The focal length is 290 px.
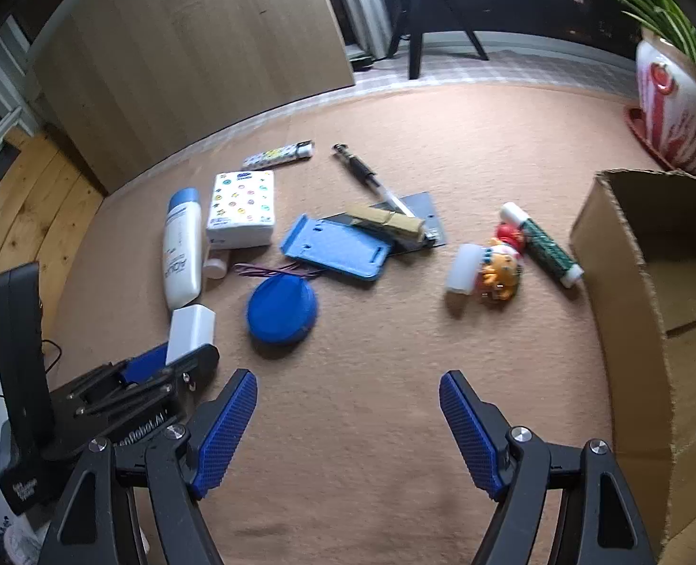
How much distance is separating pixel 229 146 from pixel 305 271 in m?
0.255

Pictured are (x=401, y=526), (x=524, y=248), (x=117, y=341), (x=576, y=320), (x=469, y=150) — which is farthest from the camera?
(x=117, y=341)

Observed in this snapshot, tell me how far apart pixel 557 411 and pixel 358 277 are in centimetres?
15.1

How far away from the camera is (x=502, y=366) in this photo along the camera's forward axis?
0.145 m

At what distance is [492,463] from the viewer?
6.3 cm

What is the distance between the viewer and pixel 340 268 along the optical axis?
0.645ft

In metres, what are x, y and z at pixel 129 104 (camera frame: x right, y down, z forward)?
(-0.370, -0.311, 0.325)

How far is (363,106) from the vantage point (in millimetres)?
301

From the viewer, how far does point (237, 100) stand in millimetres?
357

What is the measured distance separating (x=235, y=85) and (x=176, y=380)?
0.402 metres

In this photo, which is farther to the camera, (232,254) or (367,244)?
(232,254)

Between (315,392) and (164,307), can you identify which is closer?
(315,392)

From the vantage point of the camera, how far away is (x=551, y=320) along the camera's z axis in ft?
0.482

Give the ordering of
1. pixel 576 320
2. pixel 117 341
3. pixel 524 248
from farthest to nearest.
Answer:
pixel 117 341 > pixel 524 248 > pixel 576 320

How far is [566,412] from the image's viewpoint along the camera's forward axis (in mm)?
120

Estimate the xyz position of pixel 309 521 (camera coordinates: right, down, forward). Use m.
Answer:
(-0.023, 0.142, 0.130)

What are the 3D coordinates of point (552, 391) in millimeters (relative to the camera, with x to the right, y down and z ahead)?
(117, 61, 129)

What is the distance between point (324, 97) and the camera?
0.346 meters

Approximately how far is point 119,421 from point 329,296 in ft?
0.492

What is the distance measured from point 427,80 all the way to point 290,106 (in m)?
0.194

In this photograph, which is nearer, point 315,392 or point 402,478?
point 402,478

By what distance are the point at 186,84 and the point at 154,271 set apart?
0.298m

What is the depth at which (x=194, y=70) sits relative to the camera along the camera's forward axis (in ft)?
1.004
